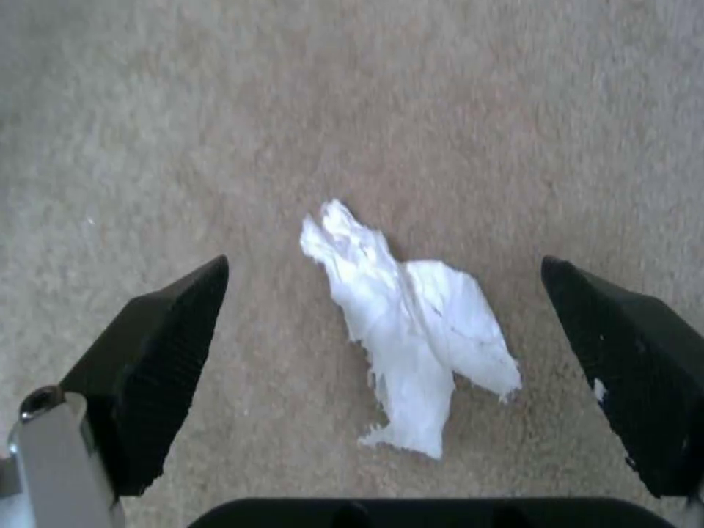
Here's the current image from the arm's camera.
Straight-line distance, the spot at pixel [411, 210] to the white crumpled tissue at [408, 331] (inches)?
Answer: Straight line: 1.9 inches.
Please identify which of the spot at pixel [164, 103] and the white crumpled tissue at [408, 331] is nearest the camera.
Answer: The white crumpled tissue at [408, 331] is closer to the camera.
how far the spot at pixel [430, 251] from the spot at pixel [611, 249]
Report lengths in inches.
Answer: Somewhere around 3.3 inches.
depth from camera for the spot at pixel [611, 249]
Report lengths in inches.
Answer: The depth is 6.5 inches.
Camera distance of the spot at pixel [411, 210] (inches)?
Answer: Roughly 7.1 inches from the viewpoint.
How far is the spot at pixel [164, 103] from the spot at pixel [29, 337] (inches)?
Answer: ~4.9 inches
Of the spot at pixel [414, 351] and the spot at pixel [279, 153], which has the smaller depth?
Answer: That would be the spot at pixel [414, 351].
